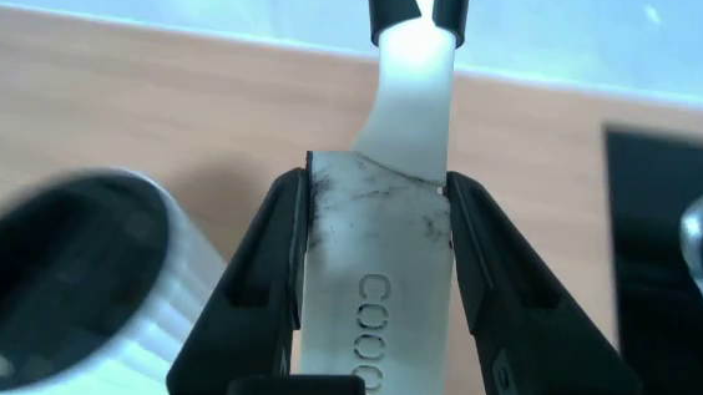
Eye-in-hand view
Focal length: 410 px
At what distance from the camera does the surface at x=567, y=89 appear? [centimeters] 57.6
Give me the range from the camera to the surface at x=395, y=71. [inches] 5.5
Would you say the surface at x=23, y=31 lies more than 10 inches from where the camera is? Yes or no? yes
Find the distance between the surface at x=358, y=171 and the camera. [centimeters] 14.0
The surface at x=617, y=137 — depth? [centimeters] 54.5
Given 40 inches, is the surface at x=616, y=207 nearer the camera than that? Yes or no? yes
